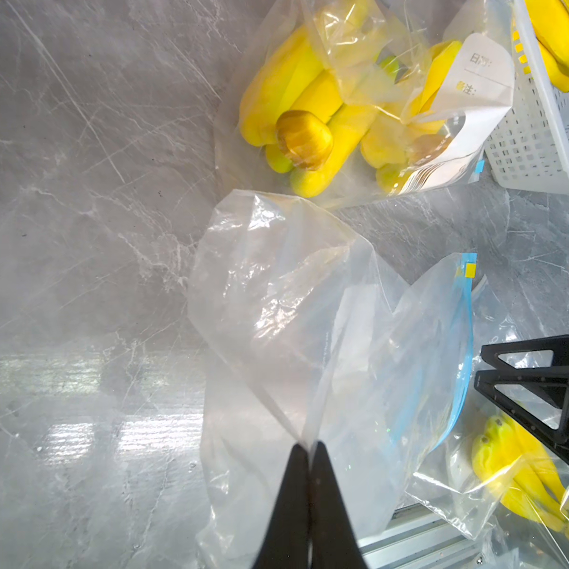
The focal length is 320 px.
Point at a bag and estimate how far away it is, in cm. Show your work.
Pixel: (341, 127)
Edge pixels: (220, 104), (511, 104)
Size in the image = 511 - 220 = 291 px
Actual size ≈ 21.5 cm
Distance from the camera = focal length × actual size / size in the image = 320 × 21.5 / 291 = 23.6 cm
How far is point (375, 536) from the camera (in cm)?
35.9
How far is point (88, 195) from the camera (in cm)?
22.7
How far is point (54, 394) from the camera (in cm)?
22.3
